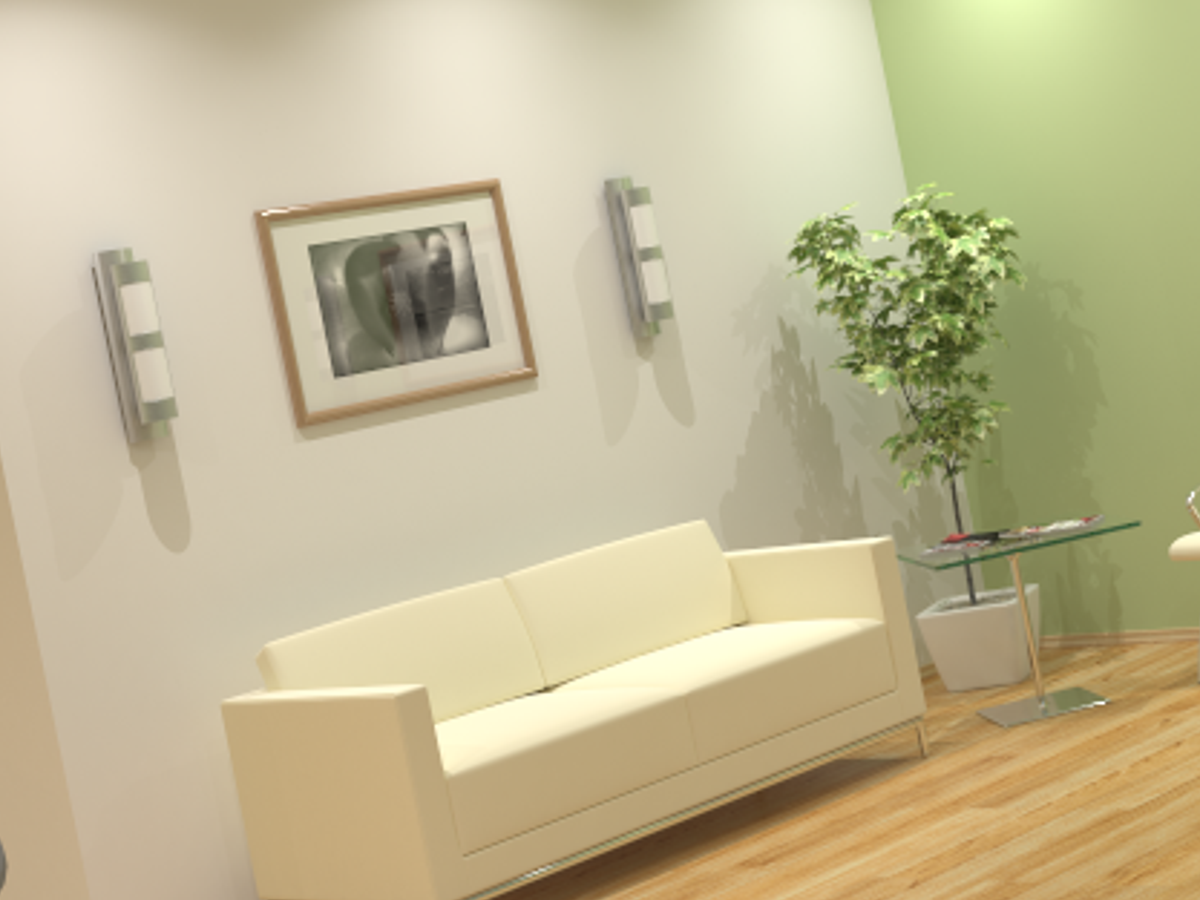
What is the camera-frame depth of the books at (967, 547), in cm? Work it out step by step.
Edge pixels: (917, 557), (1004, 539)
Actual size across the view ≈ 31.0 cm
Size in pixels = √((1004 - 917)² + (557 - 539)²) = 89 px
Focal length ≈ 2550 px
Depth = focal length × actual size / size in pixels = 2550 × 31.0 / 89 = 888.2 cm
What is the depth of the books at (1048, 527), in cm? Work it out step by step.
Edge pixels: (995, 533), (1101, 516)
Actual size across the view ≈ 37.4 cm
Size in pixels = √((1101 - 995)² + (533 - 516)²) = 107 px
Depth = focal length × actual size / size in pixels = 2550 × 37.4 / 107 = 891.3 cm
